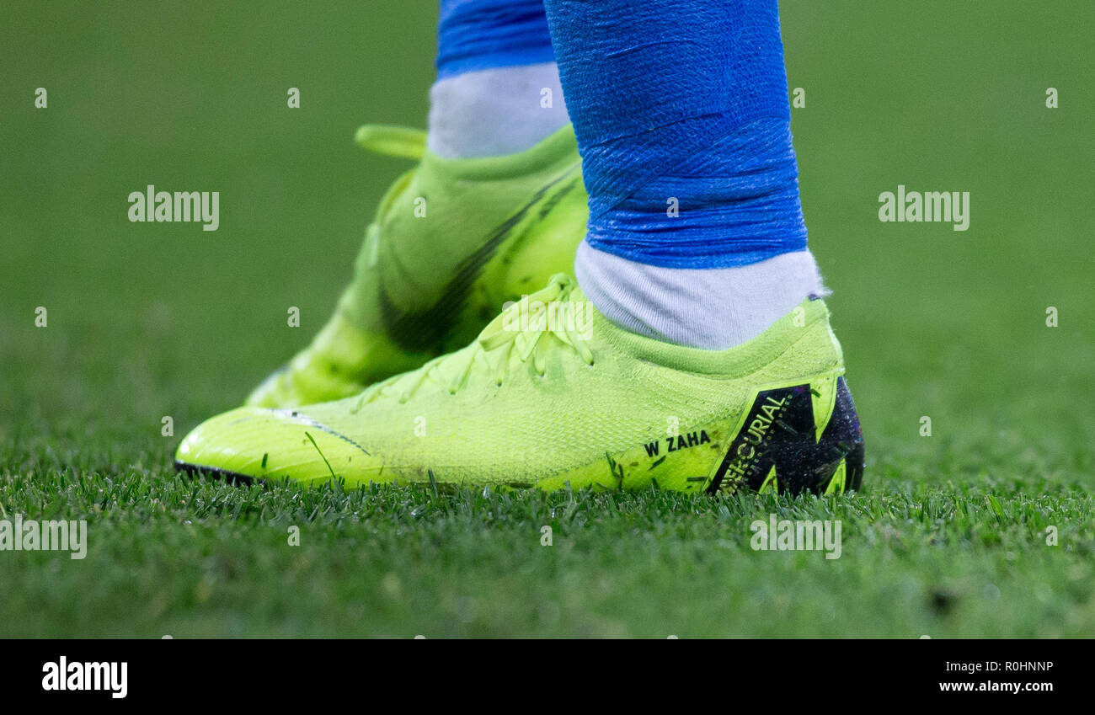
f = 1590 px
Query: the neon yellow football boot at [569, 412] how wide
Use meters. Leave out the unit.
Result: 0.082
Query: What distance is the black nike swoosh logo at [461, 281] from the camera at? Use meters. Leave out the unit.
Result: 0.757
